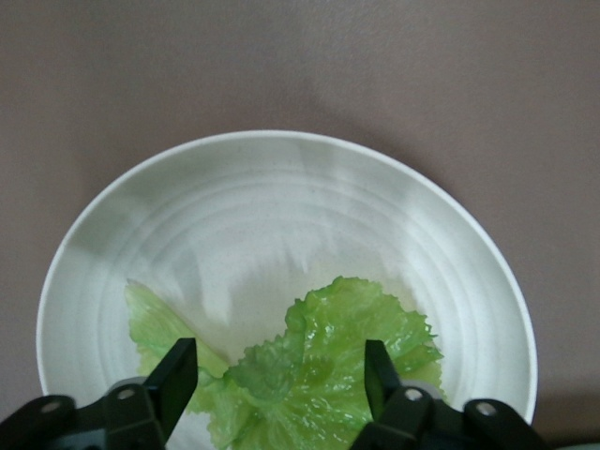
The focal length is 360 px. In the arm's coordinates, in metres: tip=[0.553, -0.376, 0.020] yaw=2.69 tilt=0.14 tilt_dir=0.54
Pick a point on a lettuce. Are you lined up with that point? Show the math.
Lettuce: pixel (294, 394)
Spot straight below the gripper: (280, 366)
Error right in the picture ~ 0.006 m
Error up in the picture ~ -0.015 m
Picture right, in the arm's axes = (cos(yaw), sin(yaw)) = (cos(2.69), sin(2.69)) = (-0.900, 0.436)
Picture up, in the arm's axes = (-sin(yaw), cos(yaw)) = (-0.436, -0.900)
Move = error right * picture right + error up * picture up = 0.006 * (-0.900, 0.436) + (-0.015) * (-0.436, -0.900) = (0.001, 0.016) m
Target = tip + move = (0.553, -0.376) + (0.001, 0.016) = (0.554, -0.360) m
Distance to move = sqrt(0.001**2 + 0.016**2) = 0.016 m
Lined up (within 0.02 m)? 0.016 < 0.02, so yes
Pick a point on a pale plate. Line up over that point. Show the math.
Pale plate: pixel (236, 222)
Spot straight below the gripper: (280, 366)
Error right in the picture ~ -0.021 m
Error up in the picture ~ 0.063 m
Picture right, in the arm's axes = (cos(yaw), sin(yaw)) = (cos(2.69), sin(2.69)) = (-0.900, 0.436)
Picture up, in the arm's axes = (-sin(yaw), cos(yaw)) = (-0.436, -0.900)
Move = error right * picture right + error up * picture up = -0.021 * (-0.900, 0.436) + 0.063 * (-0.436, -0.900) = (-0.009, -0.066) m
Target = tip + move = (0.553, -0.376) + (-0.009, -0.066) = (0.544, -0.442) m
Distance to move = sqrt((-0.009)**2 + (-0.066)**2) = 0.067 m
Already lined up (within 0.02 m)? 0.067 >= 0.02, so no
